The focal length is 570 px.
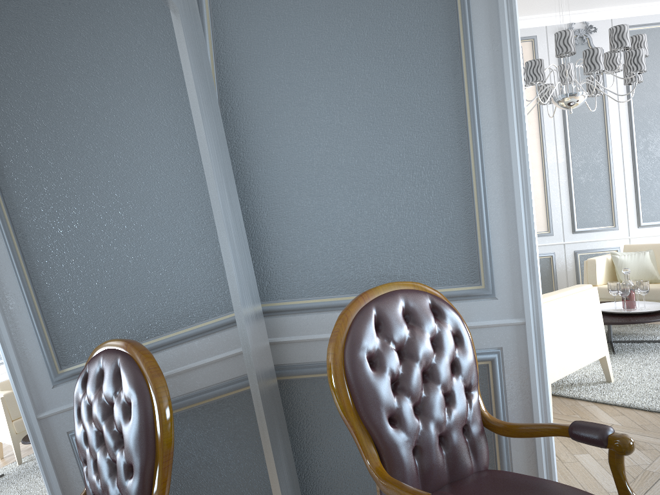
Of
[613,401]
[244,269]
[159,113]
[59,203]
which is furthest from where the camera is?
[613,401]

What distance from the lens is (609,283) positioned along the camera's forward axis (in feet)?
13.1

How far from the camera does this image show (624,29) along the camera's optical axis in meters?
3.45

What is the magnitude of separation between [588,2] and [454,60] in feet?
13.3

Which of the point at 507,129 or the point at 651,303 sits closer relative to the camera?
the point at 507,129

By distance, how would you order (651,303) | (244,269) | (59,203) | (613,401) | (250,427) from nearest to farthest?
(59,203)
(250,427)
(244,269)
(613,401)
(651,303)

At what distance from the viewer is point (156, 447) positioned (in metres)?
0.81

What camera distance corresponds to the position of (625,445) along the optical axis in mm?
1293

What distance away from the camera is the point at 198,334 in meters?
1.10

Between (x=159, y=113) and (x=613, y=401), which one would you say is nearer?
(x=159, y=113)

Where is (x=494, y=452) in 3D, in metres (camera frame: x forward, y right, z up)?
(1.73, 0.50, -0.65)

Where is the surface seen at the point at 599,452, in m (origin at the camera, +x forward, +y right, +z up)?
(2.29, 1.08, -0.86)

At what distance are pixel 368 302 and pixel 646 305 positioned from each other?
3.36m

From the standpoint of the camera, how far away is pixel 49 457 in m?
0.56

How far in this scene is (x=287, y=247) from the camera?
1.75m

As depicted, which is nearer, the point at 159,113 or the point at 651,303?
the point at 159,113

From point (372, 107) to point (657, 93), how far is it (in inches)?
181

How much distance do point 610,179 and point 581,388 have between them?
9.30 ft

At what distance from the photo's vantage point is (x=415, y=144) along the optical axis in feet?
5.64

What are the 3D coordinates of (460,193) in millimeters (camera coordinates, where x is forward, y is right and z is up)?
(1717, 392, 134)

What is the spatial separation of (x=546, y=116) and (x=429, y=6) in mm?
3953

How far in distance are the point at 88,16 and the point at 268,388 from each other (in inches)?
40.0

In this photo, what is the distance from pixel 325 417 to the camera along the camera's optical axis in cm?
175
